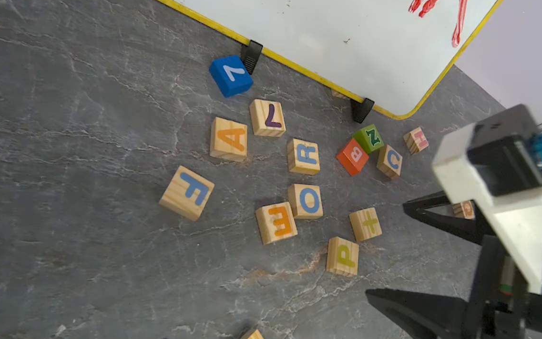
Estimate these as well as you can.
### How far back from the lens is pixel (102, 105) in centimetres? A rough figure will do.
27 centimetres

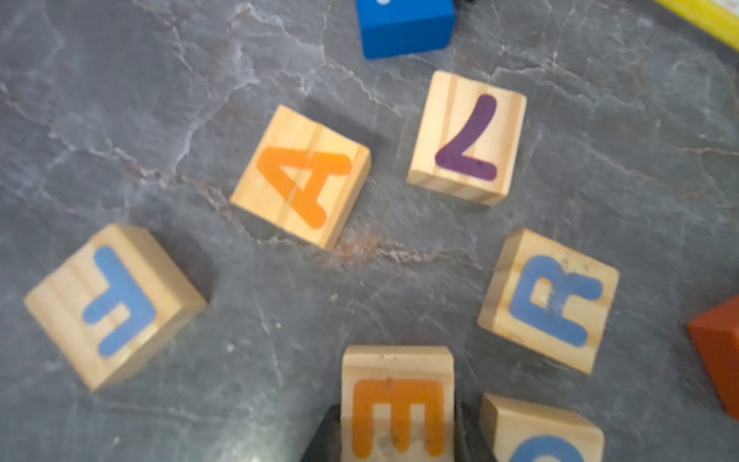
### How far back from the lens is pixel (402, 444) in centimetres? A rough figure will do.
8 centimetres

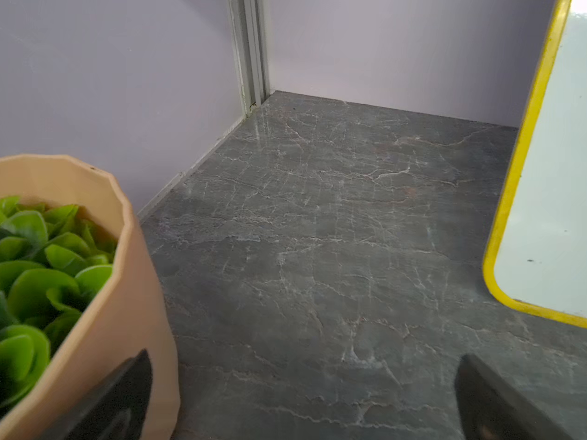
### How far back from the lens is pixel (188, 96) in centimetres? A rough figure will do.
35 centimetres

